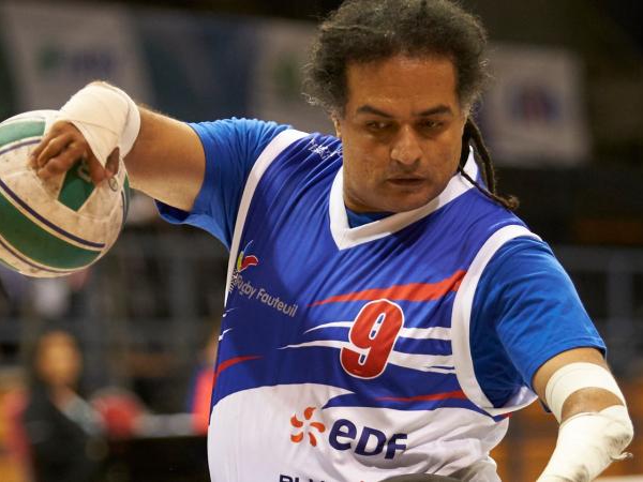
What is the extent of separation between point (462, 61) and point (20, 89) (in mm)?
15240

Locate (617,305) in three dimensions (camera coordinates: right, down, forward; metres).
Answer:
(2.55, 0.56, 20.62)

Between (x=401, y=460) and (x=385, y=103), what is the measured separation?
680mm

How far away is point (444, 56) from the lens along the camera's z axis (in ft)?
14.9

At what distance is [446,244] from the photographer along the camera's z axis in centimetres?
462

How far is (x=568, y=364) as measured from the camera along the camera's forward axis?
4007 millimetres

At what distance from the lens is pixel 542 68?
2573 centimetres

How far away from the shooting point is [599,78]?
30.2 metres

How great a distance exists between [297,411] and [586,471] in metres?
1.15

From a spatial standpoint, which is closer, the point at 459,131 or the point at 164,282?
the point at 459,131

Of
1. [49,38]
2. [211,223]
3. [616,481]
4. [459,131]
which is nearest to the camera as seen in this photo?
[459,131]

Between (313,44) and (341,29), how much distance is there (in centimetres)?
30

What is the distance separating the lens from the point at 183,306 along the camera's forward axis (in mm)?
17001

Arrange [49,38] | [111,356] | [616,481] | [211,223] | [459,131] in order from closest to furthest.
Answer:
[459,131]
[211,223]
[616,481]
[111,356]
[49,38]

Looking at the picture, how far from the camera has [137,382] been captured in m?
16.3

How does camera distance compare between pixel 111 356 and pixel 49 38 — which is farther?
pixel 49 38

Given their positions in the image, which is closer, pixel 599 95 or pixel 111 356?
pixel 111 356

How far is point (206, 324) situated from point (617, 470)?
14.3 ft

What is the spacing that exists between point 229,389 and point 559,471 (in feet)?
4.86

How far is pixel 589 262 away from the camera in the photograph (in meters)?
20.9

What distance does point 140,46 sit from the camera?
2078 centimetres

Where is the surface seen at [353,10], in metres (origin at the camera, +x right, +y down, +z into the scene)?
(0.06, -0.46, 4.76)

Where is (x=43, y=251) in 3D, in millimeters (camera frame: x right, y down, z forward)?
(-539, 20, 4641)
